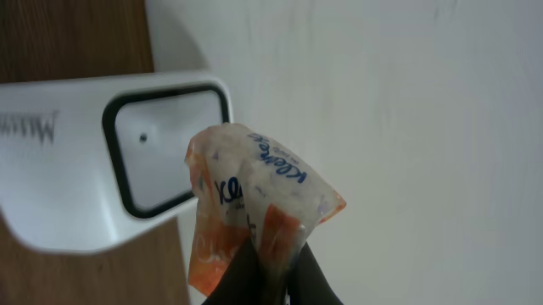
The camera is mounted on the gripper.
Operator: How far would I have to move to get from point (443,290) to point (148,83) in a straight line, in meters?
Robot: Around 0.271 m.
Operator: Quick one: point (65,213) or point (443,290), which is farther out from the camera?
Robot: Point (443,290).
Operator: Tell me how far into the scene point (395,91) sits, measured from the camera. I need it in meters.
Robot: Around 0.200 m.
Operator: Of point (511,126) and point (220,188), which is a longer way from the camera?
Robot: Point (511,126).
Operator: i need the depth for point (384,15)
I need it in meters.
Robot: Around 0.190 m.
